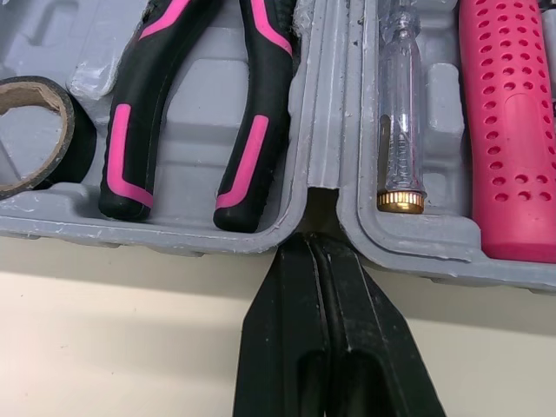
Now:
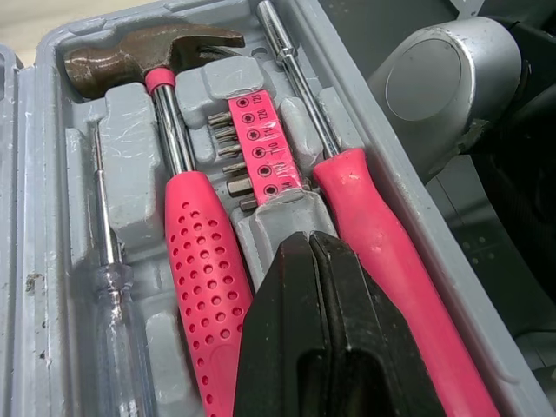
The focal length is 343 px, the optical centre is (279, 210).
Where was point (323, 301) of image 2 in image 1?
on the gripper
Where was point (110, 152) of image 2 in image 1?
out of view
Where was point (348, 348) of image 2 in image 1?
on the gripper
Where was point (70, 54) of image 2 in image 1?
out of view
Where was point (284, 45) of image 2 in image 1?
out of view
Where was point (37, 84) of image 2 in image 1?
out of view
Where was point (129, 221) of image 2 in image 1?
out of view
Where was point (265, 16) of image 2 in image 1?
out of view
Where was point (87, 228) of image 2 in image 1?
out of view
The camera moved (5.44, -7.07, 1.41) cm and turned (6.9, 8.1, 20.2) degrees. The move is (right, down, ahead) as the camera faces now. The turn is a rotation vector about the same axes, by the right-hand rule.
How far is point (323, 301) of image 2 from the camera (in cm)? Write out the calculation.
Same point in image 1: it moves with the camera, so can't triangulate
Estimated depth ~ 6.7 cm
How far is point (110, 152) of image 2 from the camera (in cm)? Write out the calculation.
Same point in image 1: out of view, so can't triangulate
Estimated depth ~ 11.4 cm
